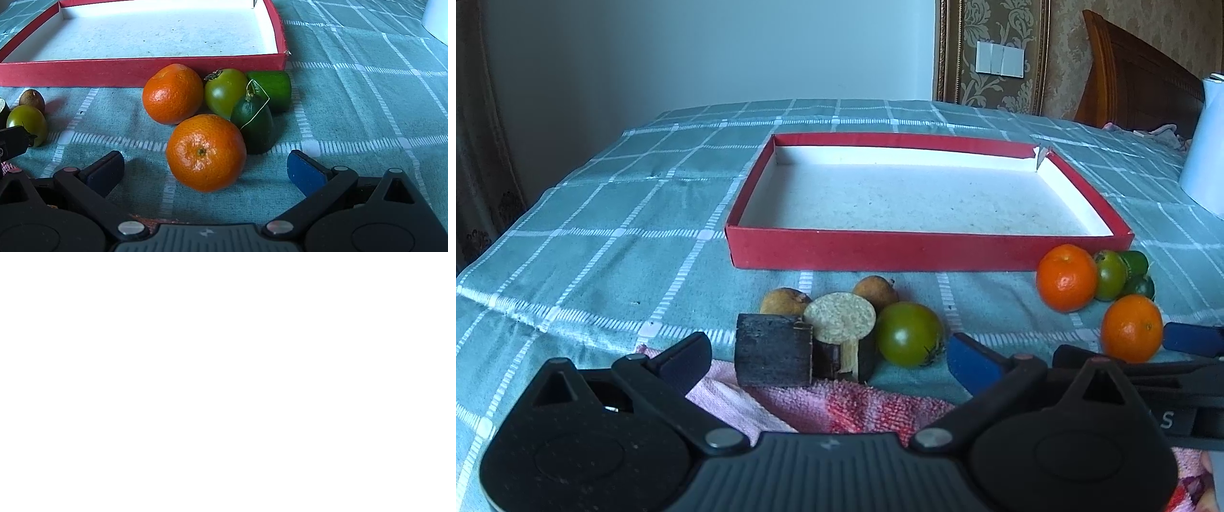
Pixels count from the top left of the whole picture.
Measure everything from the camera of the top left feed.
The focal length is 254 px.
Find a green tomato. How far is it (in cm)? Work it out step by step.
Location: (225, 92)
Edge pixels: (209, 110), (234, 69)
Size in the image = √((234 − 209)² + (110 − 69)²) = 48 px
Physical size ≈ 3.4 cm
Depth = focal length × physical size / size in the image = 254 × 3.4 / 48 = 18.0 cm
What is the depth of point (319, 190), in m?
0.072
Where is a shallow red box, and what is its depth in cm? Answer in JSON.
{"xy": [80, 72], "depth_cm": 21.0}
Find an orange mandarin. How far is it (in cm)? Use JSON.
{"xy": [206, 151], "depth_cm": 12.6}
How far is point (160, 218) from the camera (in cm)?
12.9
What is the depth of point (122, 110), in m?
0.200
